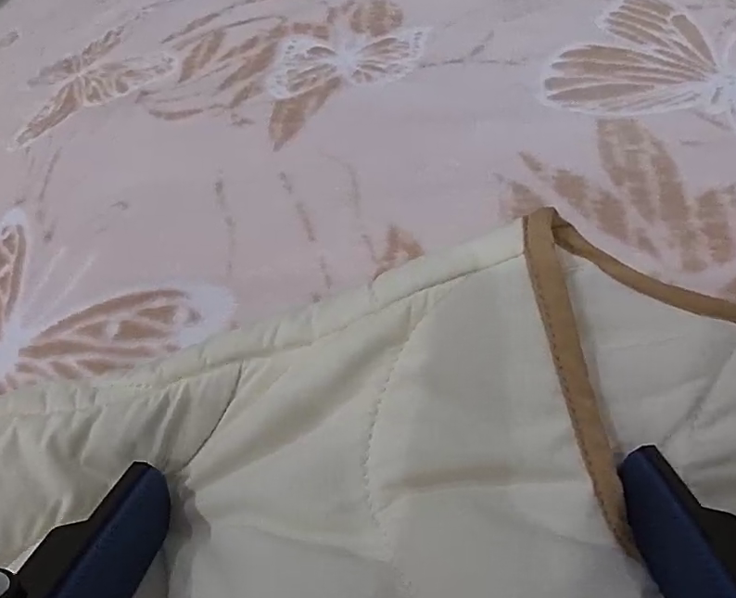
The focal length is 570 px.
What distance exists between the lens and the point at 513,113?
0.582 ft

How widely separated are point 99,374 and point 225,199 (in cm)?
6.7

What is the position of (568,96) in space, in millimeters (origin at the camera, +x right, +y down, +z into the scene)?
(68, -70, 179)

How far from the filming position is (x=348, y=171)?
173 millimetres

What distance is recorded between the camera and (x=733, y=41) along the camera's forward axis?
192 millimetres

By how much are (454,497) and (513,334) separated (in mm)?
36

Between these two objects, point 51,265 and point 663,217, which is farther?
point 51,265

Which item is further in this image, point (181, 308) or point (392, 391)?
point (181, 308)

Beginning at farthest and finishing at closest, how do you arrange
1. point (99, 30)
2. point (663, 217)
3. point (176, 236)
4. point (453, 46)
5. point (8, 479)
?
point (99, 30)
point (453, 46)
point (176, 236)
point (663, 217)
point (8, 479)

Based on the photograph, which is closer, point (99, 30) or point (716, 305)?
point (716, 305)

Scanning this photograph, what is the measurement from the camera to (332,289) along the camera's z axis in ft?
0.47

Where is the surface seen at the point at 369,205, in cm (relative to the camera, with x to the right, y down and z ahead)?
(0.0, -2.7, 16.2)

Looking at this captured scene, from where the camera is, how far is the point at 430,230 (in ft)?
0.49

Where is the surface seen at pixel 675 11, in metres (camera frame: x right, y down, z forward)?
(0.141, -0.134, 0.213)

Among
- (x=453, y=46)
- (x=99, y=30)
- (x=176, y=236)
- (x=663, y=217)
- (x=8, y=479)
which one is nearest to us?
(x=8, y=479)

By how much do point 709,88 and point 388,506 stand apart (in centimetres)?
18.2

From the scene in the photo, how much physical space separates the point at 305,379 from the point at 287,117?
11.7 centimetres

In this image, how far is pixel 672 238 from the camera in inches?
5.27

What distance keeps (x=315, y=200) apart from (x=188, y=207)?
0.04 meters

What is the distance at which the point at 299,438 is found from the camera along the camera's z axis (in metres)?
0.11

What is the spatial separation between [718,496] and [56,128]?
0.961 feet

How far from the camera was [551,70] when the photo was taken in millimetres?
191

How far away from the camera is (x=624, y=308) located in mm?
123
